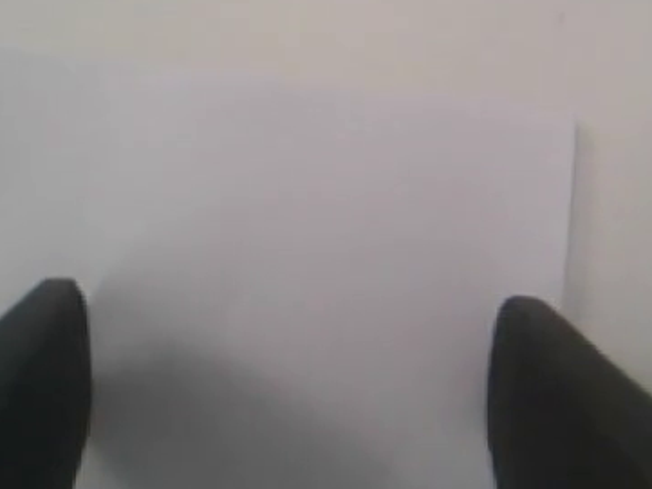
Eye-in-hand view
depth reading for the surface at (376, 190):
134 mm
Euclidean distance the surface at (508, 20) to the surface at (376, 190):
34 mm
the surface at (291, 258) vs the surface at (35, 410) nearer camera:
The surface at (35, 410)
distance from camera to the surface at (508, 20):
136 mm
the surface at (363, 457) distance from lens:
132 mm
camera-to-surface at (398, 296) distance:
133 mm
